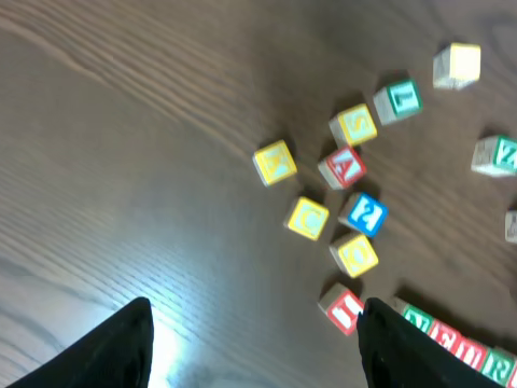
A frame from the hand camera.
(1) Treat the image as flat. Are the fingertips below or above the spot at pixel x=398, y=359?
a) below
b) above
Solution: b)
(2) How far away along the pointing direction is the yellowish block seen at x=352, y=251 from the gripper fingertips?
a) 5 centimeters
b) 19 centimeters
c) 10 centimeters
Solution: b)
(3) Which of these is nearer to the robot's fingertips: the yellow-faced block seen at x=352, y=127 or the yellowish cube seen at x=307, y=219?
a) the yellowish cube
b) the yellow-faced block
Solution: a)
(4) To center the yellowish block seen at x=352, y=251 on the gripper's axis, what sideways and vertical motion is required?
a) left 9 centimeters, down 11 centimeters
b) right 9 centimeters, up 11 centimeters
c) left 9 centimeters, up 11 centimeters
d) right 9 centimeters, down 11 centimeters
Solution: d)
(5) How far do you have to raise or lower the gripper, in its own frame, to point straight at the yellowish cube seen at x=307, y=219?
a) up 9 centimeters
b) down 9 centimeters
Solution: b)
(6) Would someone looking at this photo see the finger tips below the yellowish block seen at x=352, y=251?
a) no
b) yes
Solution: b)
